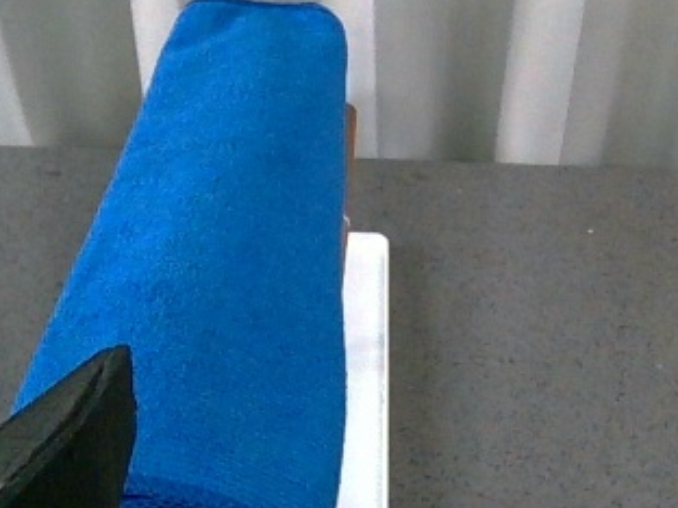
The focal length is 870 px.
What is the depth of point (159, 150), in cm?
37.7
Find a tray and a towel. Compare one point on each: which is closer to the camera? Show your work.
Tray: at (366, 409), depth ~ 46.5 cm
Towel: at (216, 276), depth ~ 31.2 cm
Comparison: 31.2 < 46.5
Answer: towel
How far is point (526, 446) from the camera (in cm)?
45.3
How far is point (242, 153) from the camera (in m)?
0.373
